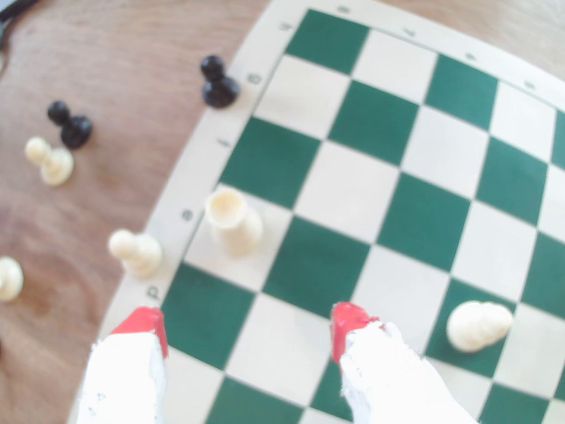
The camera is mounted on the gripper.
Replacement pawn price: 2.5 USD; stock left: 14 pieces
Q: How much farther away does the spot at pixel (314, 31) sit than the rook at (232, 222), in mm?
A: 61 mm
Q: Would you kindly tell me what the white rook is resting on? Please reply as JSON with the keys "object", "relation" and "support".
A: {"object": "white rook", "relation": "on", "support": "chessboard"}
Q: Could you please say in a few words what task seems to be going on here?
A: Moving chess pieces
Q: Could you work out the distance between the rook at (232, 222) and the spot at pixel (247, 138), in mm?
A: 57 mm
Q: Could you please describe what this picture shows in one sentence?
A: A gripper with two red-tipped white fingers is held over a green and white chessboard on a wooden surface, with a few white and black chess pieces on and around the board.
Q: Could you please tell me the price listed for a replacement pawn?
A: 2.5 USD
